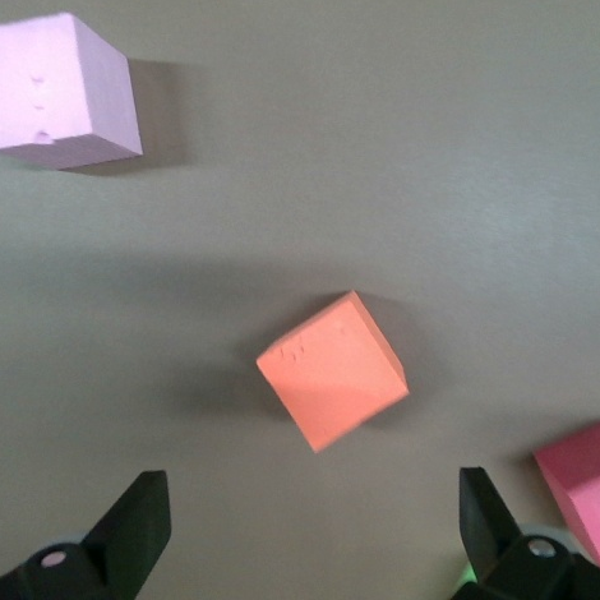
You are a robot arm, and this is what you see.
Input: If the image were mirrored left to right before planning, on which side, right or left, would the purple block @ (x=51, y=83) appear?
Output: right
Input: Cropping steadily from the right border, which object starts losing pixels first: the purple block @ (x=51, y=83) or the orange block @ (x=335, y=370)?
Output: the orange block
